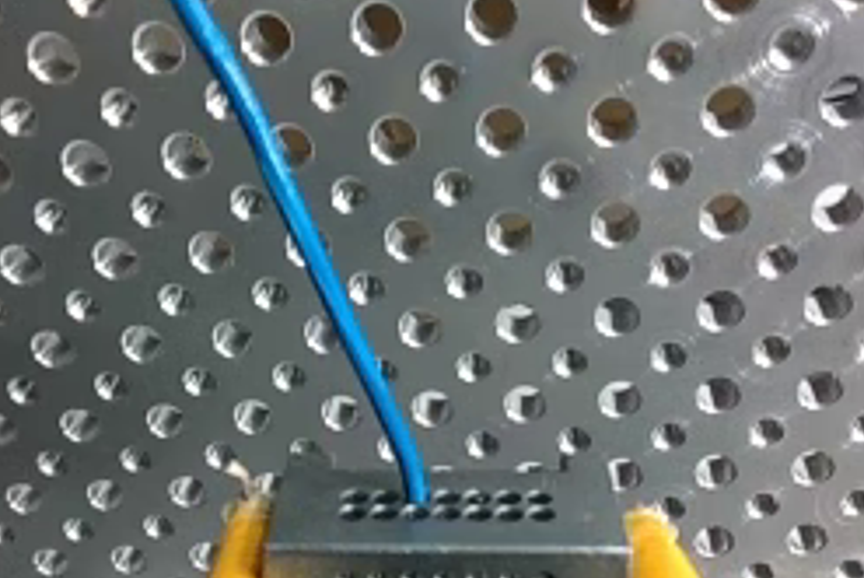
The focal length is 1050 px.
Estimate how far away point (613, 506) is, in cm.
12.2
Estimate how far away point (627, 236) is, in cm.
20.1
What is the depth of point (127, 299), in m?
0.217
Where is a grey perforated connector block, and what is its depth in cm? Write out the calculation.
Position in the image: (459, 572)
Edges: (267, 550), (623, 570)
Apparent size = √((623 − 267)² + (570 − 550)²) = 357 px
True size ≈ 3.9 cm
Depth = focal length × true size ÷ apparent size = 1050 × 3.9 ÷ 357 = 11.5 cm
